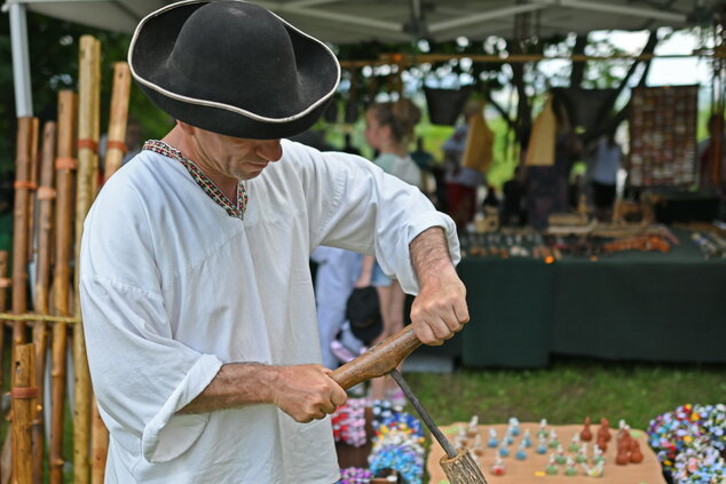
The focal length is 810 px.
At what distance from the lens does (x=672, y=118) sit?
687 centimetres

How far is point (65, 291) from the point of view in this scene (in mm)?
3057

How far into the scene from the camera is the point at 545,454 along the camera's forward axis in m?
3.83

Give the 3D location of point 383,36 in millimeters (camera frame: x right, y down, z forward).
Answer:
(184, -1892, 7406)

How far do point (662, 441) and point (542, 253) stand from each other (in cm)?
209

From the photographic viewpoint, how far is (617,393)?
512cm

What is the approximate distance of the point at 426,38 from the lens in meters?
7.08

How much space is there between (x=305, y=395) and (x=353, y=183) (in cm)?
67

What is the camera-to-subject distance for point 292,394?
157cm

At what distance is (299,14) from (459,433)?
3.61 m

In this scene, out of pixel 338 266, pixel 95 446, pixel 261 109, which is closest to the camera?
pixel 261 109

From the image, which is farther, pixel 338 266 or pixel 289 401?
pixel 338 266

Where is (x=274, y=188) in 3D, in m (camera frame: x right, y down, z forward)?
(-0.21, -0.13, 1.91)

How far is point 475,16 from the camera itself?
20.3 feet

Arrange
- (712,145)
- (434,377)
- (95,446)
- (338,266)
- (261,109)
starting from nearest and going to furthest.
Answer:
1. (261,109)
2. (95,446)
3. (338,266)
4. (434,377)
5. (712,145)

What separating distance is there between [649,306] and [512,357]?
0.95m

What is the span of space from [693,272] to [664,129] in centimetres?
208

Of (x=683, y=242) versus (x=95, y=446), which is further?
(x=683, y=242)

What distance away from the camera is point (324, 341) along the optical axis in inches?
183

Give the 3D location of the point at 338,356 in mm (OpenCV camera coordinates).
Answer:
(-141, 655, 4613)

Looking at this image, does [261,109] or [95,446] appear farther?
[95,446]

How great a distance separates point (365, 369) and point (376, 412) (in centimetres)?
231

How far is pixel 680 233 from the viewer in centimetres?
643
